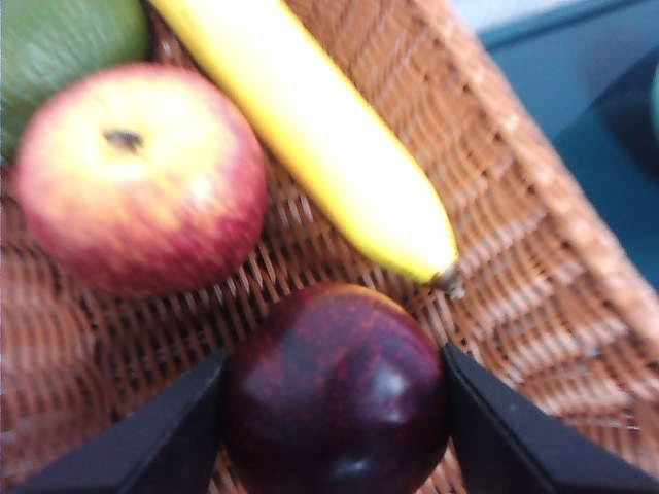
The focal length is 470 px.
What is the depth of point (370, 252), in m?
0.16
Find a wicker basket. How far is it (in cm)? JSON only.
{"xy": [557, 313], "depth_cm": 15.0}
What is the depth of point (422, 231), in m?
0.15
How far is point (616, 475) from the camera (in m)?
0.07
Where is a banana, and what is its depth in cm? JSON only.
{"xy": [355, 170], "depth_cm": 15.7}
